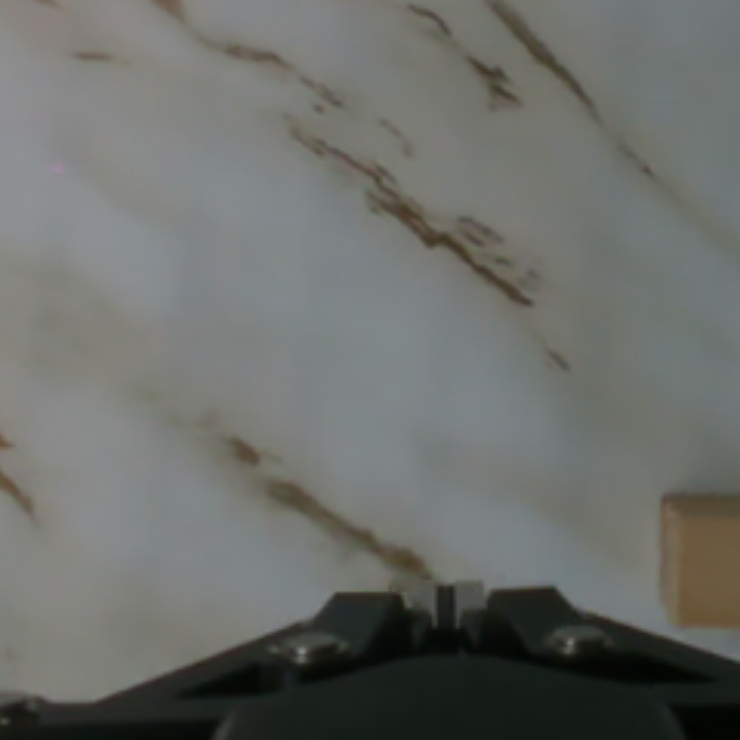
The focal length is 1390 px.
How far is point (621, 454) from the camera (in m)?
0.404
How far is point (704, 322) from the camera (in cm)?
40.5
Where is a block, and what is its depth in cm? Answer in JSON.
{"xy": [726, 531], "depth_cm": 37.3}
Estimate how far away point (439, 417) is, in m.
0.404
